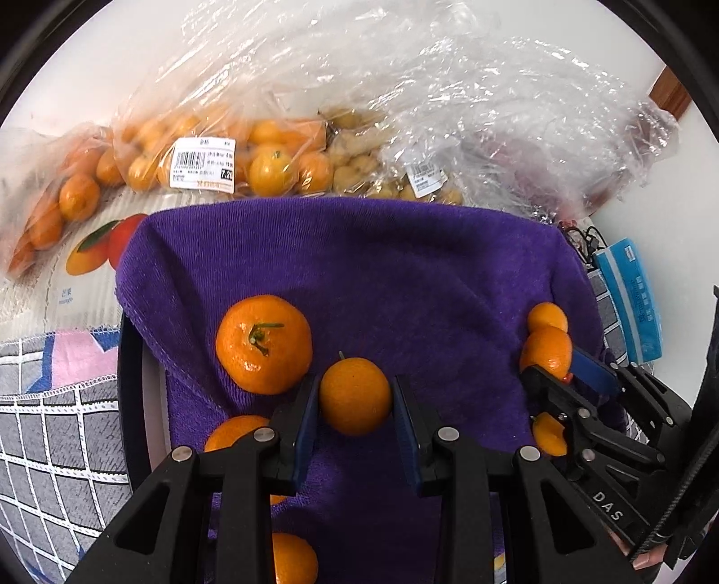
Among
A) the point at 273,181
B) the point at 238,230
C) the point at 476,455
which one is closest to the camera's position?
the point at 476,455

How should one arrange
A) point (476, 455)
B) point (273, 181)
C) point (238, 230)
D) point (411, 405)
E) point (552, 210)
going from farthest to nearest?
point (552, 210), point (273, 181), point (238, 230), point (411, 405), point (476, 455)

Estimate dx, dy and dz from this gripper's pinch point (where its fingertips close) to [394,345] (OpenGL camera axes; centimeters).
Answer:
(2.2, 1.7, -1.9)

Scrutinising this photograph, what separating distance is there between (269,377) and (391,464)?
76 mm

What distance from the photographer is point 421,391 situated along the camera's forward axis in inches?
5.64

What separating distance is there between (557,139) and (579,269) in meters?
0.121

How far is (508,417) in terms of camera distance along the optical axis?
150 mm

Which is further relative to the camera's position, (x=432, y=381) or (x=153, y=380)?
(x=432, y=381)

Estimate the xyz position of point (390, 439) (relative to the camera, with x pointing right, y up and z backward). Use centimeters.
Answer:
(1.8, -6.5, -12.9)

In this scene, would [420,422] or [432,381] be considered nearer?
[420,422]

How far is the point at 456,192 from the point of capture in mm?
190

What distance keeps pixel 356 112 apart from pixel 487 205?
0.422 ft

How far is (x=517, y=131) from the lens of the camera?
0.140m

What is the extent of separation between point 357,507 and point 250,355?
9.0 cm

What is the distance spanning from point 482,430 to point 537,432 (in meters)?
0.042

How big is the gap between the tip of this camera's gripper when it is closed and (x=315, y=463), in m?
0.044

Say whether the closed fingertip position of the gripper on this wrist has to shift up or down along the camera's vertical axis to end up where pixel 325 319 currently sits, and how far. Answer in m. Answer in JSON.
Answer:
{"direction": "up", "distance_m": 0.031}

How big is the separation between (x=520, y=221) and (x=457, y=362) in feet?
0.405

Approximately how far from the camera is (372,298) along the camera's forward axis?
157mm

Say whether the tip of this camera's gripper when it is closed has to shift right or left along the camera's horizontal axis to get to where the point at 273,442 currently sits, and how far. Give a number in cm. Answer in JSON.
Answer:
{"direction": "left", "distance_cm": 2.3}

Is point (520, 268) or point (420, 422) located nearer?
point (420, 422)

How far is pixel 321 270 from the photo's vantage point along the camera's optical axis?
0.156 metres

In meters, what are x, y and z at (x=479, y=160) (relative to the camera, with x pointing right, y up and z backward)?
(0.093, 0.114, -0.169)

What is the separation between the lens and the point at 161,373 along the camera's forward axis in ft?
0.347

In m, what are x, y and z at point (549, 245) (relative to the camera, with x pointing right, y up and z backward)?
(0.171, 0.058, -0.195)

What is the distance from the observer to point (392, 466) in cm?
12.4

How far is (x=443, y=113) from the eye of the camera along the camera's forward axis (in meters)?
0.145
